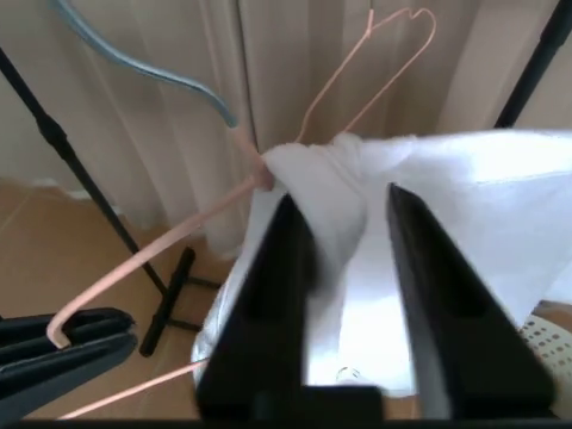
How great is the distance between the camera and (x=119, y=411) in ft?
3.845

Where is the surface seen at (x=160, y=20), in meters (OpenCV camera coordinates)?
(-0.222, -0.345, 0.702)

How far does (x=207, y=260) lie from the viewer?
145.5 cm

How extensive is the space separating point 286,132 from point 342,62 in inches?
9.69

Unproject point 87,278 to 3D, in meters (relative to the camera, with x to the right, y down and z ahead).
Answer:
(-0.676, 0.219, 1.378)

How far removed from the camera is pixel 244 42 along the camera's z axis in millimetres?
739

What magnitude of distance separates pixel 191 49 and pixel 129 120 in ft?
0.998

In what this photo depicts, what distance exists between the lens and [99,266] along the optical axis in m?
1.408

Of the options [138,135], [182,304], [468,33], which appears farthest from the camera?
[182,304]

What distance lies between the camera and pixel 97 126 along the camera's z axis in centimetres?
99.7

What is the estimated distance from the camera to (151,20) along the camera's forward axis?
0.707 m

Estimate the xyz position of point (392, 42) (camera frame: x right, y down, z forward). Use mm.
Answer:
(194, -312, 677)

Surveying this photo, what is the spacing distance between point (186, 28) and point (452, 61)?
48.8 cm

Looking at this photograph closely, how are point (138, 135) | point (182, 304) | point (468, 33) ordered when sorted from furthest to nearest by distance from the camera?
point (182, 304)
point (138, 135)
point (468, 33)

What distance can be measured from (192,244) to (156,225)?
145 millimetres

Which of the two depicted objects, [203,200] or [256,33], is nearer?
[256,33]

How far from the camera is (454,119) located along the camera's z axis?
78.8cm

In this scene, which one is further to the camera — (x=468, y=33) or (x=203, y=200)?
(x=203, y=200)

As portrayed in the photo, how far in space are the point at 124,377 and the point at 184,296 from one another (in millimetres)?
303

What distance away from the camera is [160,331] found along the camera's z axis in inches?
51.38

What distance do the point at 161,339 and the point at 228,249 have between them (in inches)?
14.59

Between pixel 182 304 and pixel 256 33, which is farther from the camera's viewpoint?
pixel 182 304

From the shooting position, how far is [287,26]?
690mm
